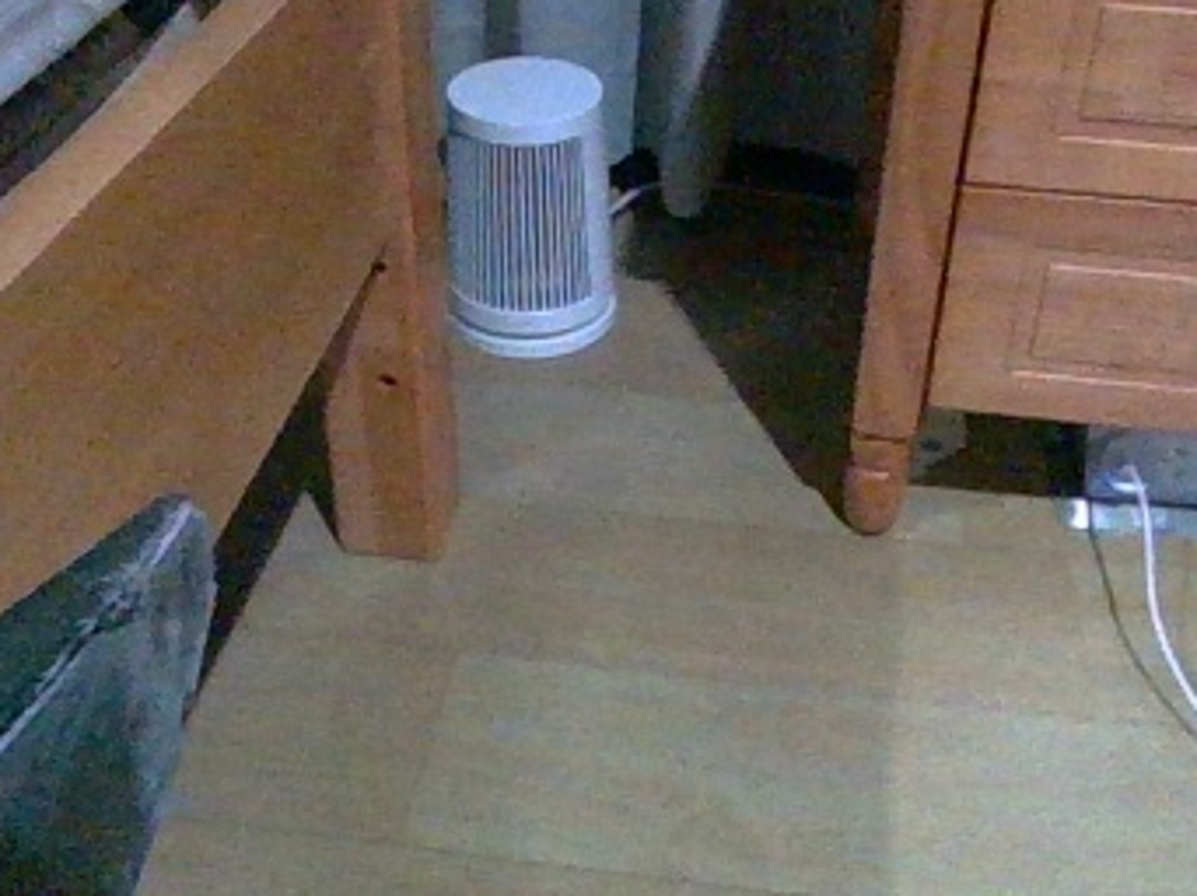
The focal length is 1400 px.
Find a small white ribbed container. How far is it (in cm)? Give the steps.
Position in the image: (526, 155)
Endpoints: (526, 57), (535, 354)
Size in pixels = √((535 − 526)² + (354 − 57)²) = 297 px
Physical size ≈ 21.2 cm
Distance from the camera = focal length × physical size / size in pixels = 1400 × 21.2 / 297 = 99.9 cm
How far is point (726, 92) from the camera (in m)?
1.006
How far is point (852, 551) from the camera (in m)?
0.835
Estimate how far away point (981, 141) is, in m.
0.703
